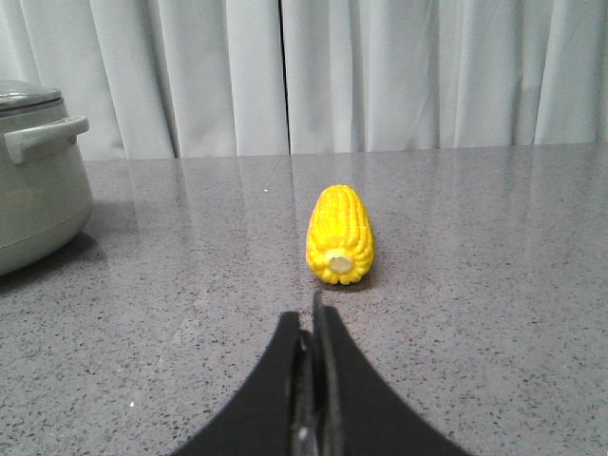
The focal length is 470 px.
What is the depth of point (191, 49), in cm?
73.7
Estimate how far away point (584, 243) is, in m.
0.400
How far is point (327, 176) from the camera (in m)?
0.647
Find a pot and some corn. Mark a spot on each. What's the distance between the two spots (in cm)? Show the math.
Pot: pixel (38, 181), depth ≈ 38.7 cm
Corn: pixel (341, 236), depth ≈ 33.8 cm
Difference in the image plane ≈ 24.8 cm
Depth difference = 38.7 - 33.8 = 4.9 cm
Distance = √(difference in the image plane² + depth difference²) = √(24.8² + 4.9²) = 25.3 cm
